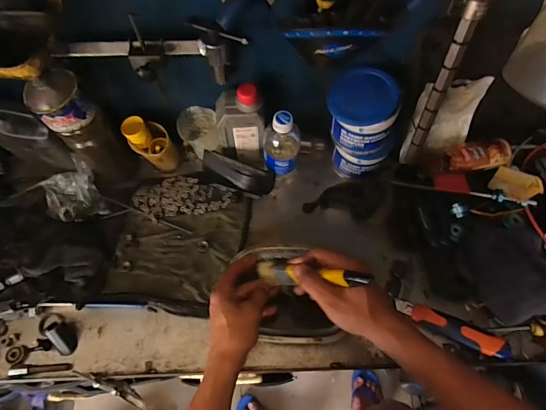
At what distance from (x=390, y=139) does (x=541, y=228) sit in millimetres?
271

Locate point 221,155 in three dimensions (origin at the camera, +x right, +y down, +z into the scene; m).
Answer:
(-0.091, -0.087, 0.628)

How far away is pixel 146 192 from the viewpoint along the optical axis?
662mm

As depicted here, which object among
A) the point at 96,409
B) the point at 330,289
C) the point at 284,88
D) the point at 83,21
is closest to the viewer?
the point at 330,289

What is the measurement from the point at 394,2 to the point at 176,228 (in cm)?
48.4

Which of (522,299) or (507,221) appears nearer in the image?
(522,299)

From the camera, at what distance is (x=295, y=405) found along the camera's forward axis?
129.6 cm

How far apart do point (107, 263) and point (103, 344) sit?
13.0cm

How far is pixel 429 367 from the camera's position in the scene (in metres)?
0.38

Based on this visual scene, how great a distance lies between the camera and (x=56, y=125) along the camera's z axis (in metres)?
0.51

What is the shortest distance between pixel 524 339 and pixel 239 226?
19.23 inches

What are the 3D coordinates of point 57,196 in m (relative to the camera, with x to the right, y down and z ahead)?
(-0.391, -0.015, 0.654)

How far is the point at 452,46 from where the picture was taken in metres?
0.45

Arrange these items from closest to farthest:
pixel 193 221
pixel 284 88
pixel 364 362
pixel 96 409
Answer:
pixel 364 362
pixel 284 88
pixel 193 221
pixel 96 409

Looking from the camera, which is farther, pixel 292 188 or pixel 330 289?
pixel 292 188

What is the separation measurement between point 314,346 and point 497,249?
0.30m

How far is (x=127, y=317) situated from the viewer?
58.4 cm

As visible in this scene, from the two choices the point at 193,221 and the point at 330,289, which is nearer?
the point at 330,289

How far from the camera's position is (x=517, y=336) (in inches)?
21.97

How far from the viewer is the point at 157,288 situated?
0.60m

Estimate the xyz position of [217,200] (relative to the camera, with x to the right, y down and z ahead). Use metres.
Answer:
(-0.102, -0.007, 0.663)

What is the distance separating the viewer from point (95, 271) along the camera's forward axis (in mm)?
604

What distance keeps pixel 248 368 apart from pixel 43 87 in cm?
49.3
